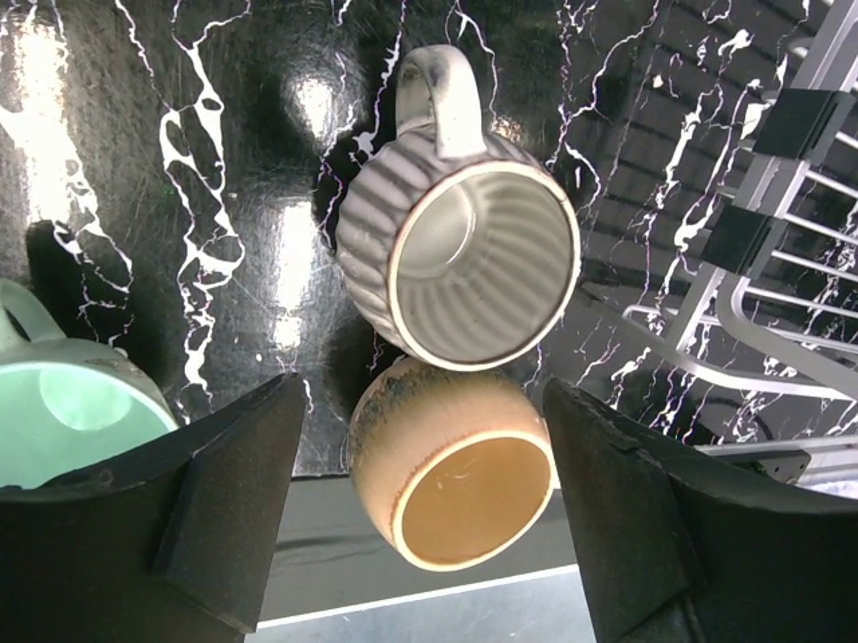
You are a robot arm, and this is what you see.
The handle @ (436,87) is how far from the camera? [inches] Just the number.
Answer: 6.9
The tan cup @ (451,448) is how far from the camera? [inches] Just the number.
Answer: 8.8
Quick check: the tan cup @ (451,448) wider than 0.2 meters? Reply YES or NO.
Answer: NO.
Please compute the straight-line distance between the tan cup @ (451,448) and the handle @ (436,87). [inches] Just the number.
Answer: 5.6
